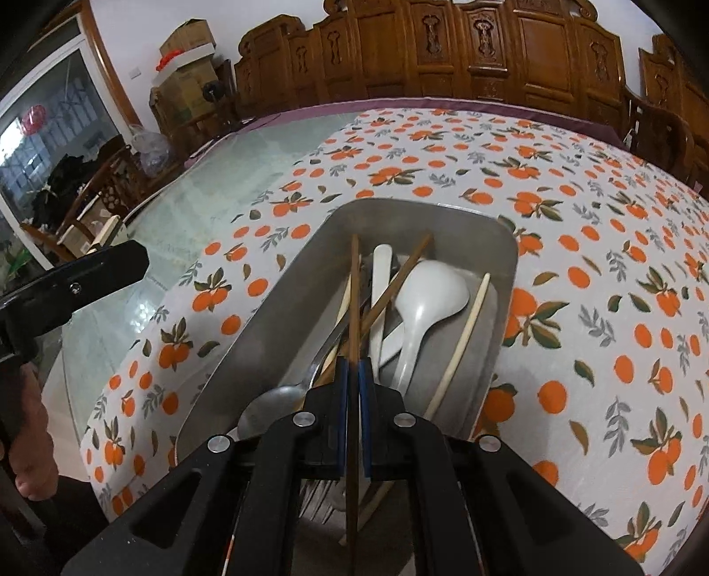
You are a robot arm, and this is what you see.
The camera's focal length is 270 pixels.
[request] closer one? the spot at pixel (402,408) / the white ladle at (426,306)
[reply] That would be the spot at pixel (402,408).
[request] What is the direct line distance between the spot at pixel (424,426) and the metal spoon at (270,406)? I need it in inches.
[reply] Straight line: 4.2 inches.
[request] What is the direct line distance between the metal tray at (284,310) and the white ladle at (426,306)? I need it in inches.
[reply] About 3.4 inches, straight-line.
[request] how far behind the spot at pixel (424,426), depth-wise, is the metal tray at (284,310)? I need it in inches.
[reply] Roughly 3.4 inches.
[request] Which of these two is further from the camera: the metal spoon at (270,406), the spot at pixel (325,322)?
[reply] The spot at pixel (325,322) is farther.
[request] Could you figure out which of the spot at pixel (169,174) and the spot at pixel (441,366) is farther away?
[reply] The spot at pixel (169,174) is the more distant one.
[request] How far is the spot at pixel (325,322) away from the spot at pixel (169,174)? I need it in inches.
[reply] Estimated: 70.9 inches.
